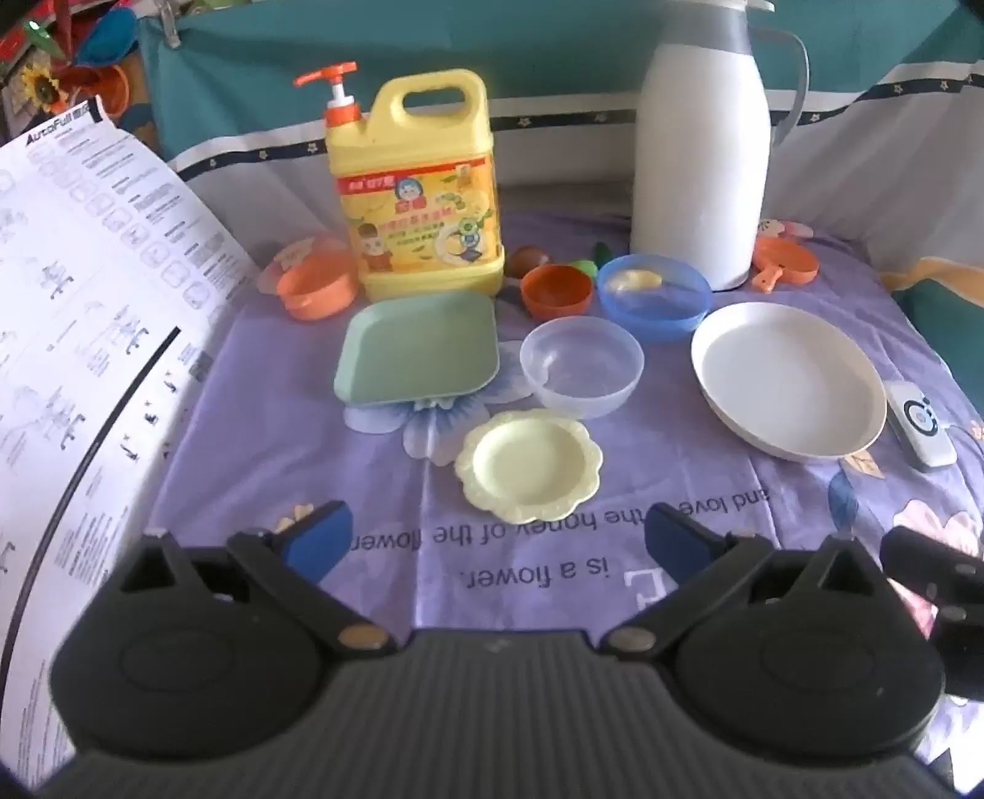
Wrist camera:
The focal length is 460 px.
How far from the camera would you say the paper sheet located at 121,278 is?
39.7 centimetres
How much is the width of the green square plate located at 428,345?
14.4 centimetres
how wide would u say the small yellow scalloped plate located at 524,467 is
10.0 centimetres
